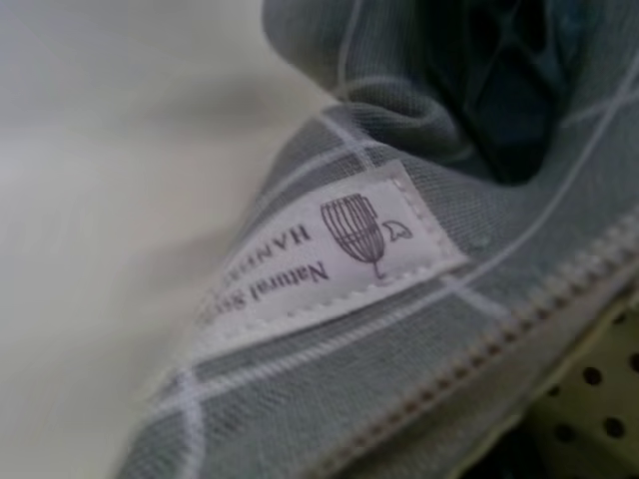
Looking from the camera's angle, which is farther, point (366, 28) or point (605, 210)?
point (366, 28)

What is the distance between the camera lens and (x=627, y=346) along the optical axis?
0.06 metres

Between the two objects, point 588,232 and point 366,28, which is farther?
point 366,28

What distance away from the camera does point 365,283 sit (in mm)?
61

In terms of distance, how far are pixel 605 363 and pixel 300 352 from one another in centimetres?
5.3

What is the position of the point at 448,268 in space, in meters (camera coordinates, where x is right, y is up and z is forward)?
(0.021, -0.005, 0.061)

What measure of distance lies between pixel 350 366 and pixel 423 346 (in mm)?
11

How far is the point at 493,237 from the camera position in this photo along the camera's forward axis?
0.06 m

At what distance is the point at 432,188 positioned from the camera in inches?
2.58

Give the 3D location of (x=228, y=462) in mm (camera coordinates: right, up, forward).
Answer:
(-11, -29, 51)

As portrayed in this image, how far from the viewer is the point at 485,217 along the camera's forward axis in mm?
64

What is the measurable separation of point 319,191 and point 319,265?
0.01 m

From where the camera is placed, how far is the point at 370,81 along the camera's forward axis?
7.5cm

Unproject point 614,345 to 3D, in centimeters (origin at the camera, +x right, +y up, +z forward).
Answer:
(5.1, -1.8, 6.5)

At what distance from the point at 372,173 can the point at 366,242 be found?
0.040ft

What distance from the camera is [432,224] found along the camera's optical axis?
63 mm

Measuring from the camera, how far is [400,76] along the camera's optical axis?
2.87 inches

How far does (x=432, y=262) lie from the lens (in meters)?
0.06

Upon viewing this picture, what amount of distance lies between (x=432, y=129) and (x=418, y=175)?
10mm
